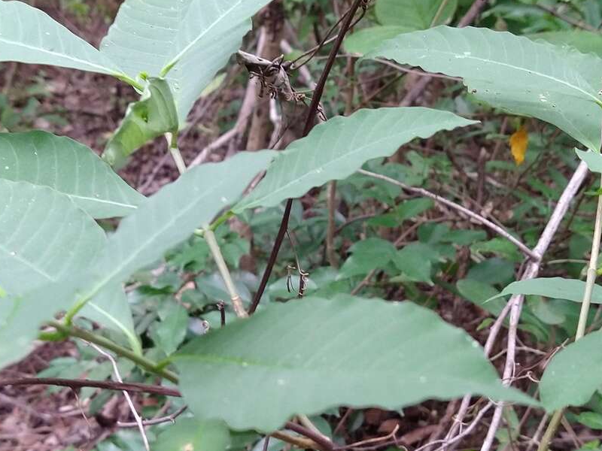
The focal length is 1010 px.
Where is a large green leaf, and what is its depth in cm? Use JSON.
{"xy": [332, 363], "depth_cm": 27.1}
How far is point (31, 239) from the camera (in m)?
0.323
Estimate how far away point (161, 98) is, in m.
0.394
